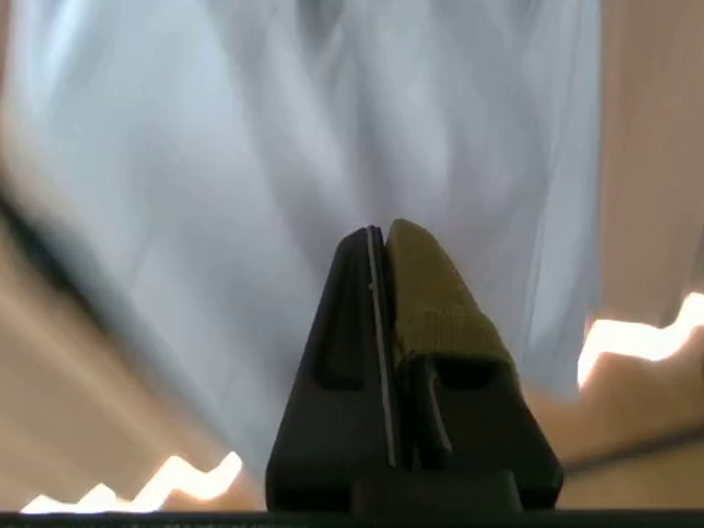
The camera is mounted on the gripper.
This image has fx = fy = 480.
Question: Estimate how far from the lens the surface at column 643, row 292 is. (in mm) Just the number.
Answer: 785

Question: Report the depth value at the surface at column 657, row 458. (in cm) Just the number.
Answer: 81.4

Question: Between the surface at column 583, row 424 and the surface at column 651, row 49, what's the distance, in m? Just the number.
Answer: 0.655

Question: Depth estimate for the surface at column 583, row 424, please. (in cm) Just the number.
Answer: 88.3

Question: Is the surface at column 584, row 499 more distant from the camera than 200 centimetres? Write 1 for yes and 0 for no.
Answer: 0

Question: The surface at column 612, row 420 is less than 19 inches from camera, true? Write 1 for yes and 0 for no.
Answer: 0

